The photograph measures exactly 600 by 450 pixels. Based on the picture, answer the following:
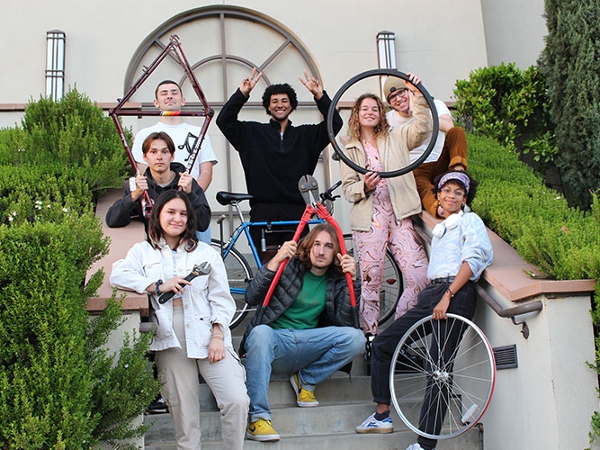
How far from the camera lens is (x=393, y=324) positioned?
5.56 m

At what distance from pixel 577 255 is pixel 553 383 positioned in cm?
73

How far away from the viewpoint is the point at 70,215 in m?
4.98

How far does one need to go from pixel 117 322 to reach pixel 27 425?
2.84 ft

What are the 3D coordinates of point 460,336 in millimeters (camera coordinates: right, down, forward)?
(962, 668, 5382)

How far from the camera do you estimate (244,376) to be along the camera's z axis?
16.5ft

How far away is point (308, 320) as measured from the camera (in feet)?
19.0

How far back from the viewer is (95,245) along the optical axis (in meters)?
4.57

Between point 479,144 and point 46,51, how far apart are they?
4645 mm

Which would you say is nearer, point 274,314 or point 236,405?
point 236,405

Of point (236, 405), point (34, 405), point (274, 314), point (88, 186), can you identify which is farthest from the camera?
point (88, 186)

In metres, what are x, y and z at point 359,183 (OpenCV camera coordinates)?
(0.43, -0.30, 6.48)

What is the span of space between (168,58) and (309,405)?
5507 mm

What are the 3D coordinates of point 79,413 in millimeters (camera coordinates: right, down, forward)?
(-963, 824, 3923)

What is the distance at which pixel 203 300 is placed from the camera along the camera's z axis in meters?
4.94

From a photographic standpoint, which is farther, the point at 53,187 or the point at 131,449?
the point at 53,187

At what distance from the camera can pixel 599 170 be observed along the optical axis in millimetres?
8104

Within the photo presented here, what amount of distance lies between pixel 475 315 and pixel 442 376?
0.79 metres

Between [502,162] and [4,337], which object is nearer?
[4,337]

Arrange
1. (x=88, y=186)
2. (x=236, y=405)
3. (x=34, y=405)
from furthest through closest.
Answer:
(x=88, y=186) > (x=236, y=405) > (x=34, y=405)

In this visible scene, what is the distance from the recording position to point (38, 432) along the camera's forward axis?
3.84 meters

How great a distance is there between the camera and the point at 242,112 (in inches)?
392

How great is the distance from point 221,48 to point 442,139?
3.82 m
